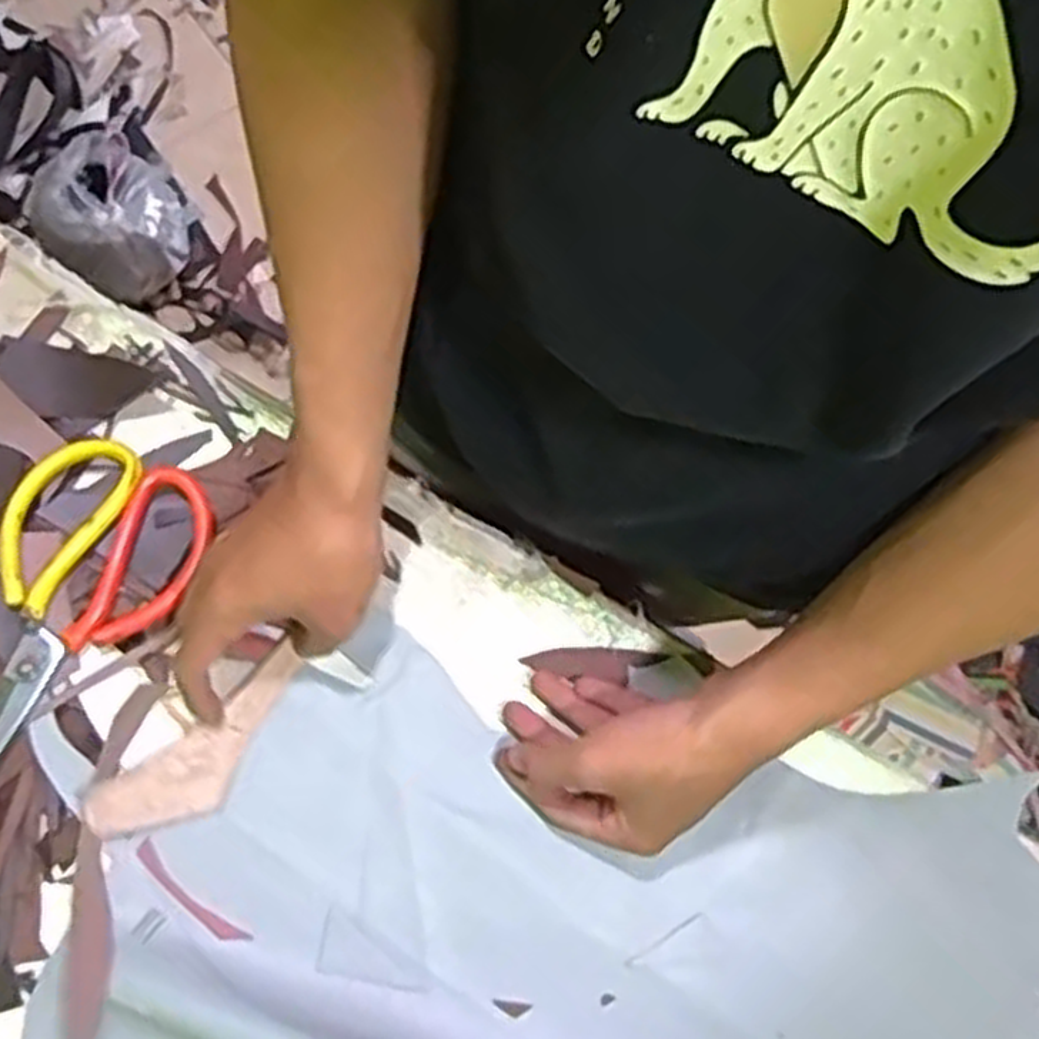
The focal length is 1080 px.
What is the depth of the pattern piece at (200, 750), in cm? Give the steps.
Edge pixels: (84, 826), (291, 641)
Actual span ≈ 14.4 cm
Apparent span = √((291 - 84)² + (826 - 641)²) = 278 px
Depth = focal length · actual span / apparent span = 1080 · 14.4 / 278 = 55.9 cm
